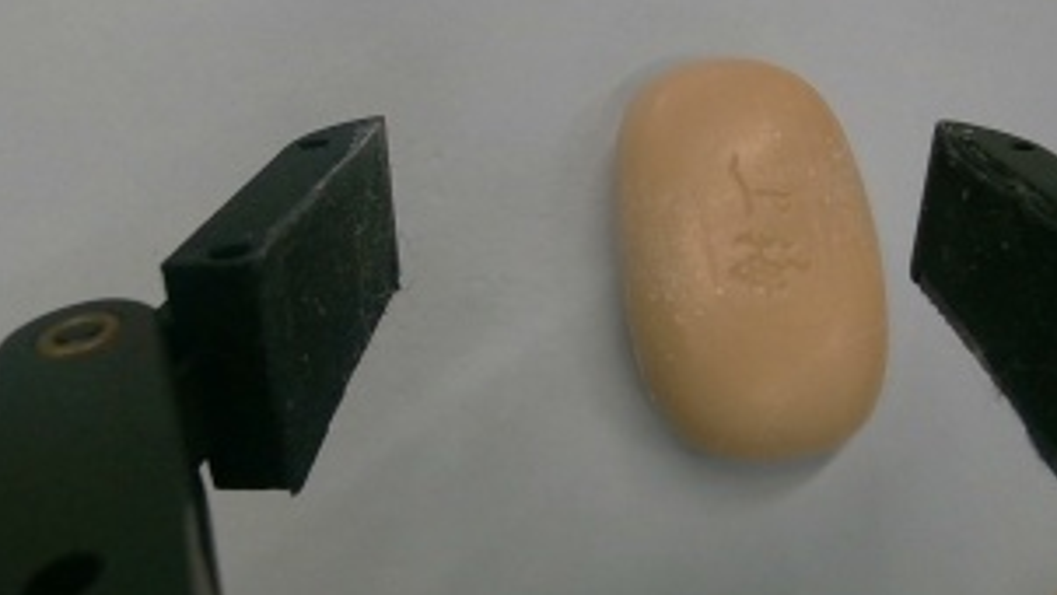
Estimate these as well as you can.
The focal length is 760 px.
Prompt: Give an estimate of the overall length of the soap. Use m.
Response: 0.088

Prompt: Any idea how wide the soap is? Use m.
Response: 0.056

